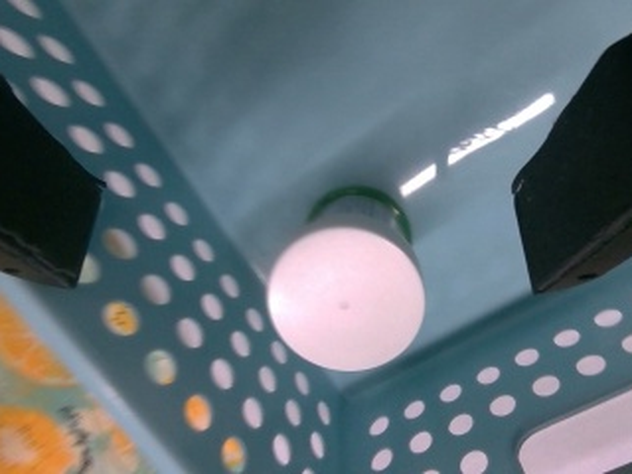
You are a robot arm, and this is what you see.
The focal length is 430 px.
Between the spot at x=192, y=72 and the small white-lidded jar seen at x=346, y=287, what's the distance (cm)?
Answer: 9.6
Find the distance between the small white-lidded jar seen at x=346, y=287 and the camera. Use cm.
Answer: 10.8
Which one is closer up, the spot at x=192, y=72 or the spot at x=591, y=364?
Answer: spot at x=591, y=364
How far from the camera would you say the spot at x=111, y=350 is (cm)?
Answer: 9.7
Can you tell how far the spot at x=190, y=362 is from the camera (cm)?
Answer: 11.5
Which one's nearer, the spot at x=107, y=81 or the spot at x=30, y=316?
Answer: spot at x=30, y=316
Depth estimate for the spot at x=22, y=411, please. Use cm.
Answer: 19.9
